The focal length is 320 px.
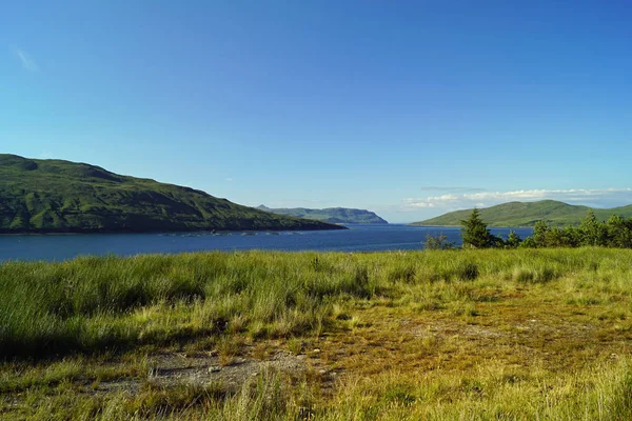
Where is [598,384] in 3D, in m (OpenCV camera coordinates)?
(2.87, 1.77, 3.27)

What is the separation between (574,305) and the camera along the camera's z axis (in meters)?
8.31

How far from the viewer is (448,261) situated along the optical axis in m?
13.3

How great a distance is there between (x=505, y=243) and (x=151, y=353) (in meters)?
61.3

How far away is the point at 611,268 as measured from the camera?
12.6m

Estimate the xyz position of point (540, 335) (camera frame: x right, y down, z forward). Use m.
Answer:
(4.18, 2.32, 5.98)

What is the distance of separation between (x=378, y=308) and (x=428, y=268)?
465cm

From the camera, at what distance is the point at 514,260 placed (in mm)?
13945

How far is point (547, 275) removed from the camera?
12.0 m

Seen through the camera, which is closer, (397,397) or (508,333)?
(397,397)

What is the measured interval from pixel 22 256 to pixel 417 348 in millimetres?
68991

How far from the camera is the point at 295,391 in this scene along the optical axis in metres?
3.79

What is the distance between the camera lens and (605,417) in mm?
2684

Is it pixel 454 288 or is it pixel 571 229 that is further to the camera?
pixel 571 229

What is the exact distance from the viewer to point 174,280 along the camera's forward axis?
29.2 feet

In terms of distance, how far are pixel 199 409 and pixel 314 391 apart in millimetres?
1274

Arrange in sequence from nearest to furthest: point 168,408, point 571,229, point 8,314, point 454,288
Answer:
point 168,408 < point 8,314 < point 454,288 < point 571,229

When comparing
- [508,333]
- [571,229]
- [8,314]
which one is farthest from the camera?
[571,229]

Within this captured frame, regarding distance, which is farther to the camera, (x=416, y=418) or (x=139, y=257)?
(x=139, y=257)

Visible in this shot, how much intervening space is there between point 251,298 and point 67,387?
4.42m

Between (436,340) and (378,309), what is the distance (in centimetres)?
236

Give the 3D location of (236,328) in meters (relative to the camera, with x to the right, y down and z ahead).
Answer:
(-1.57, 2.33, 6.34)

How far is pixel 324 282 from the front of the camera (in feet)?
32.2
